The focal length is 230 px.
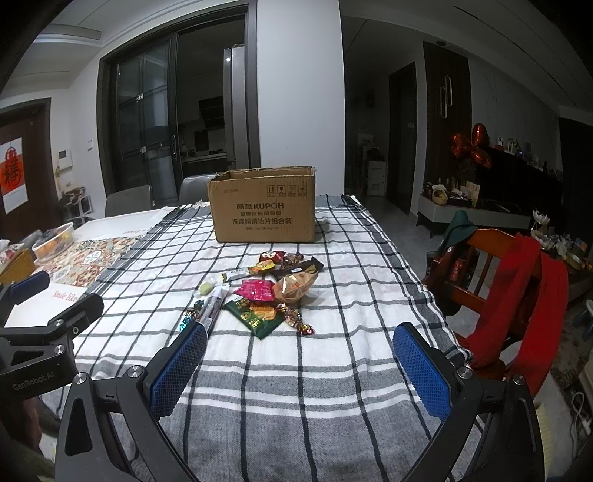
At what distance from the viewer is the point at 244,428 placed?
0.172 meters

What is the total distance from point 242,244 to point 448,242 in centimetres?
51.7

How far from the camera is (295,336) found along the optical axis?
0.282 metres

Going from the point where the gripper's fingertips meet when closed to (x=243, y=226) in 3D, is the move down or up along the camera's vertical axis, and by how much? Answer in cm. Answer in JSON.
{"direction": "up", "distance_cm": 10.2}

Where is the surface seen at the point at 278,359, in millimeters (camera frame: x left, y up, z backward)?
(26, -124, -252)

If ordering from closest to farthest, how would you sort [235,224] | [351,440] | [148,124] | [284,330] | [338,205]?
[351,440] → [284,330] → [235,224] → [338,205] → [148,124]

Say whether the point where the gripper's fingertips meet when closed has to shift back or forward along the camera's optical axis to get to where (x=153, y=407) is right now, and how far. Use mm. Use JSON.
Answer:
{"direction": "back", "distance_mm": 78}

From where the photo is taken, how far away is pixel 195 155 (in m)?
3.470

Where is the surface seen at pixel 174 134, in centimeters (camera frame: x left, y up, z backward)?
(100.9, 97.0, -144.5)

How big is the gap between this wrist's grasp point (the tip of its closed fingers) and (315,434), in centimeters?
14.0

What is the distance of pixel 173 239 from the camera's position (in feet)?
1.861

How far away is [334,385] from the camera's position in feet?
0.716

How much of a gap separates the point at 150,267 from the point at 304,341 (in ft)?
1.293

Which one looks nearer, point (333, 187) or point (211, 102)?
point (333, 187)

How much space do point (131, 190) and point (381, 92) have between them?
12.171 feet

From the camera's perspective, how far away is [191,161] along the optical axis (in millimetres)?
3209

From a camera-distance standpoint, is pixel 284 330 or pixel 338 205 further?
pixel 338 205

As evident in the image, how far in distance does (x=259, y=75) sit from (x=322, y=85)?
43.6 cm

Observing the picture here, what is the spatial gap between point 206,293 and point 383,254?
357 mm

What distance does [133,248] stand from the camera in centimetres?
52.9

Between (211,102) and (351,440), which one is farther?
(211,102)

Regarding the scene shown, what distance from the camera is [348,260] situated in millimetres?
447

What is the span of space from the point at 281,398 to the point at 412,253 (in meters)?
2.020

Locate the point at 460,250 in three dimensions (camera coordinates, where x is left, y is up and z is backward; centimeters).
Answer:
(-41.4, 1.2, -48.7)

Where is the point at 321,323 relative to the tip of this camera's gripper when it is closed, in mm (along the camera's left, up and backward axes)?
(-28, -57, -173)

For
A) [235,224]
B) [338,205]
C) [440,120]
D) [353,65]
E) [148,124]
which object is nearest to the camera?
[235,224]

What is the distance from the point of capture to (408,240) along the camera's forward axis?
2159 mm
